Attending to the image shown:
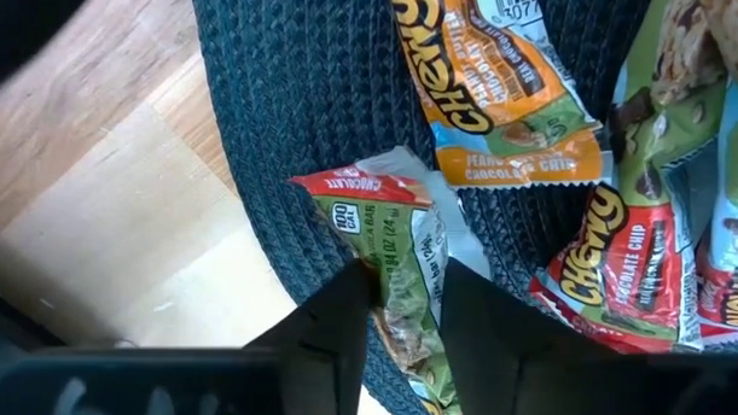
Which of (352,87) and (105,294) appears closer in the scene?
(352,87)

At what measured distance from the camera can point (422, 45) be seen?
8.7 centimetres

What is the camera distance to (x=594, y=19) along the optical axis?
0.287 feet

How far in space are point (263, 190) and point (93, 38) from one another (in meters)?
0.062

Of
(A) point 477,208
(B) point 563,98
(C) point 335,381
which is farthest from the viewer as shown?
(A) point 477,208

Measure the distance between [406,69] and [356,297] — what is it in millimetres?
56

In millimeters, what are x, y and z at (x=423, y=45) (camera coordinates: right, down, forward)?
(12, -36, 87)

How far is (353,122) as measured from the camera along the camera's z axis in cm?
10.6

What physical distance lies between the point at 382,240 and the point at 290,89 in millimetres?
48

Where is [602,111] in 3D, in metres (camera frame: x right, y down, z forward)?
(0.056, -0.023, 0.093)

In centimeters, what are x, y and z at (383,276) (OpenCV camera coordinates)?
(0.4, 1.7, 9.5)

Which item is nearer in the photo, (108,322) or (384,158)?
(384,158)

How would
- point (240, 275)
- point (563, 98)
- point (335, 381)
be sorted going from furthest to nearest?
point (240, 275), point (563, 98), point (335, 381)

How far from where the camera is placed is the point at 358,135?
107mm

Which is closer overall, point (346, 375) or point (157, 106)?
point (346, 375)

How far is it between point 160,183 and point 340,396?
10.0 centimetres

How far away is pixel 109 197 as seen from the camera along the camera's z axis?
13.2cm

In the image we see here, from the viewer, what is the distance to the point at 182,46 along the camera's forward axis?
10.8 centimetres

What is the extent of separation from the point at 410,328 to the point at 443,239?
2.5cm

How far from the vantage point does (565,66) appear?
0.299 feet

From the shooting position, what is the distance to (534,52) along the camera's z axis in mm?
83

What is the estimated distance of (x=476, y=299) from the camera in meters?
0.078

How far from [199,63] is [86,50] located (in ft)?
0.107
